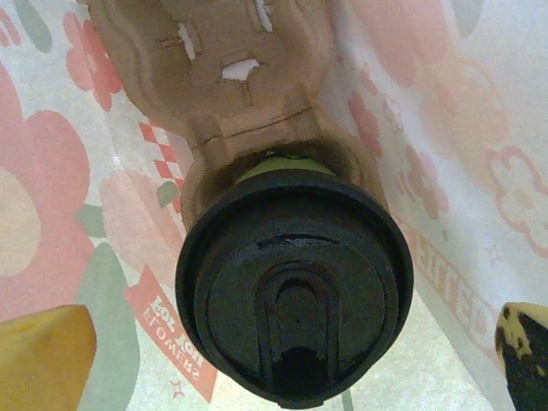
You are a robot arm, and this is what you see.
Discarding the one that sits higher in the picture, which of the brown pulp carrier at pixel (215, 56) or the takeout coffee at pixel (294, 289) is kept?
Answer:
the takeout coffee
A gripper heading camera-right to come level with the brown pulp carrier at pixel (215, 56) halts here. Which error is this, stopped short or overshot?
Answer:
overshot
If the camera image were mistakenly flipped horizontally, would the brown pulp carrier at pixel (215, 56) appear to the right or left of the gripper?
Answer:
right
